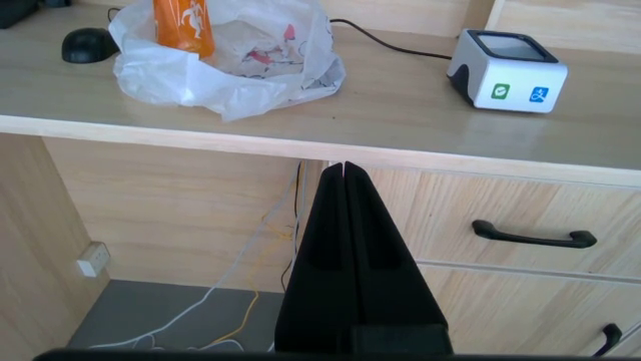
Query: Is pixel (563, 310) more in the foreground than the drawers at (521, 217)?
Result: no
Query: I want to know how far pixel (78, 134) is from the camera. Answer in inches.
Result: I'd estimate 12 in.
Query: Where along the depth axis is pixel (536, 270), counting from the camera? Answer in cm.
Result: Roughly 39 cm from the viewpoint.
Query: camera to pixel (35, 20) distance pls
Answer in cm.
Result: 52 cm from the camera.
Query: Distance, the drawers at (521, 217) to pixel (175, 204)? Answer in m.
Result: My estimate is 0.86 m.
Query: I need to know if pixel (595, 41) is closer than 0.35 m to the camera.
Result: no
